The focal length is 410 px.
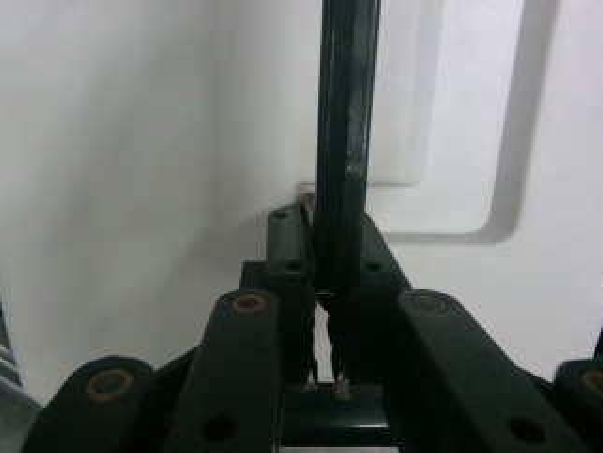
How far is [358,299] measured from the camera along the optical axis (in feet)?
0.262

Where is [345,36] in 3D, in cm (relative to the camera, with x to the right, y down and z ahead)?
(0.8, -3.5, 7.5)

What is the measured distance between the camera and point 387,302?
0.266 feet

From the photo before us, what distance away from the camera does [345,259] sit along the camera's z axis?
0.280 ft

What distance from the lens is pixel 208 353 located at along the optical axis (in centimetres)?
6.3

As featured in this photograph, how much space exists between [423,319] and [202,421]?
4.1 cm

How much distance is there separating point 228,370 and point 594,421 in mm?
50

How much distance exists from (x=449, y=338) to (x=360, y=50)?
5.3 centimetres

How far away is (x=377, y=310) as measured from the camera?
8.1 centimetres

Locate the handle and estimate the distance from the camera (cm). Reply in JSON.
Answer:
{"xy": [343, 151], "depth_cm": 8.1}

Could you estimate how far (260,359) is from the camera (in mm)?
62

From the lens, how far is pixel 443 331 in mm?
70

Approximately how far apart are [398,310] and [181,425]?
4.3 centimetres

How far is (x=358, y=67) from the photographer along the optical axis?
0.077 meters

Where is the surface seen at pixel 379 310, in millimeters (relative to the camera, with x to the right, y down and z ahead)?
(15, 16, 81)
